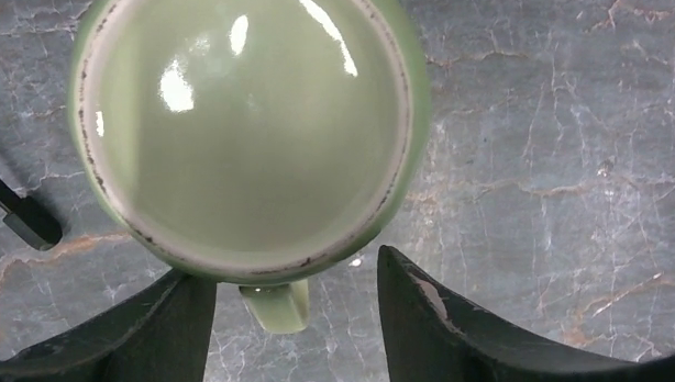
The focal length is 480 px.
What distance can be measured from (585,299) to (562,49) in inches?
4.23

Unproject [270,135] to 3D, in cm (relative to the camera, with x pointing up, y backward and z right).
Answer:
(1.2, -9.9, -1.4)

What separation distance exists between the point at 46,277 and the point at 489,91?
0.659ft

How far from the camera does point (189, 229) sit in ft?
0.338

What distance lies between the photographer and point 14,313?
0.201 metres

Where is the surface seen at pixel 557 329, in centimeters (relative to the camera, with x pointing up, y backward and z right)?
(-6.2, -21.8, 9.8)

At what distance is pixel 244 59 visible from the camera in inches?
3.74

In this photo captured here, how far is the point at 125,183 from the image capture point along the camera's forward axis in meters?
0.100

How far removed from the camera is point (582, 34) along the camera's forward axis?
0.185 m

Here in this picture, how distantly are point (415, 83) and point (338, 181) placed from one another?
26 millimetres

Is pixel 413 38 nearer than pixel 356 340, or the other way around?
pixel 413 38

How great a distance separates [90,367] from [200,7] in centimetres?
6.8

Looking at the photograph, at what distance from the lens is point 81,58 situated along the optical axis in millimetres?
94

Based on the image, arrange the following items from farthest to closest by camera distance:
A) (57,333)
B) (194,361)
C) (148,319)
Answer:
(57,333) > (194,361) > (148,319)

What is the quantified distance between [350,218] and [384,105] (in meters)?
0.025

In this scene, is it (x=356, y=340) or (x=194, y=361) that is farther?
(x=356, y=340)

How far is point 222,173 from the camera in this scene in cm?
10.0

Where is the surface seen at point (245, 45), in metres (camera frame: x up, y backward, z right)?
(0.029, -0.094, -0.019)

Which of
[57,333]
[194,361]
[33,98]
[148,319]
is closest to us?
[148,319]

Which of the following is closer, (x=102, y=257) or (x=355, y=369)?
(x=102, y=257)

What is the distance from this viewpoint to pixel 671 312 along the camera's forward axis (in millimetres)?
219

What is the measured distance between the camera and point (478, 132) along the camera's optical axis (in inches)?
7.57

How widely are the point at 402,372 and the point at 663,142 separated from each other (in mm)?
156
